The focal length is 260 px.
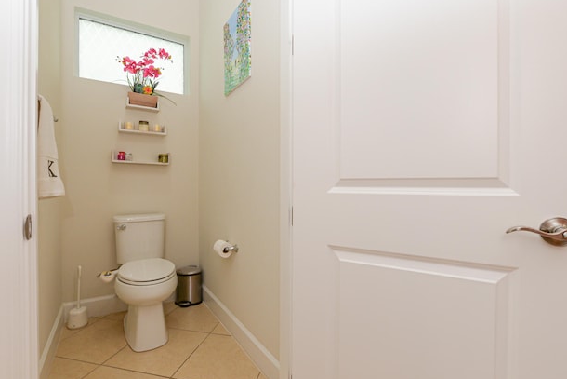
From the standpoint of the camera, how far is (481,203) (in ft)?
2.26

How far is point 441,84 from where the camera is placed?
0.73 m

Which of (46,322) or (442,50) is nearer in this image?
(442,50)

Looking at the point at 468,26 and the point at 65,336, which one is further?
the point at 65,336

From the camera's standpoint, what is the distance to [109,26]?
7.12 feet

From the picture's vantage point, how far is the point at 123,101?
2121 millimetres

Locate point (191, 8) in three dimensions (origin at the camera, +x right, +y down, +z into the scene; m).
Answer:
(-0.84, -1.65, 2.38)

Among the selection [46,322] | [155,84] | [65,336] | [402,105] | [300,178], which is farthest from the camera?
[155,84]

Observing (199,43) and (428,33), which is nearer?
(428,33)

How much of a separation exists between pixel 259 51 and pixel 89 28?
167 cm

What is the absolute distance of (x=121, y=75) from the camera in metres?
2.19

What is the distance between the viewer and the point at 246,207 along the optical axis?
1619 millimetres

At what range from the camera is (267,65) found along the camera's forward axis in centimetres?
139

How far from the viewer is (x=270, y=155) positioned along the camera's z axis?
1.39 m

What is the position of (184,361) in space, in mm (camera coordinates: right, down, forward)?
(-571, 991, 1522)

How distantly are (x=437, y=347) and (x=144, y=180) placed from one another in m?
2.24

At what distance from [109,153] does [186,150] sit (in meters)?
0.59

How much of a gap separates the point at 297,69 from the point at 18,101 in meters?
0.85

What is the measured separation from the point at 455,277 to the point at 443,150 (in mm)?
354

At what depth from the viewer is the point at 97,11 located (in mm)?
2028

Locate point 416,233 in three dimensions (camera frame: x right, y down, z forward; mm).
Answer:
(394, 129, 784)

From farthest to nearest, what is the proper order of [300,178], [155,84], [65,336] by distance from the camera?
1. [155,84]
2. [65,336]
3. [300,178]

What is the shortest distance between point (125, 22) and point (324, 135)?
226 cm
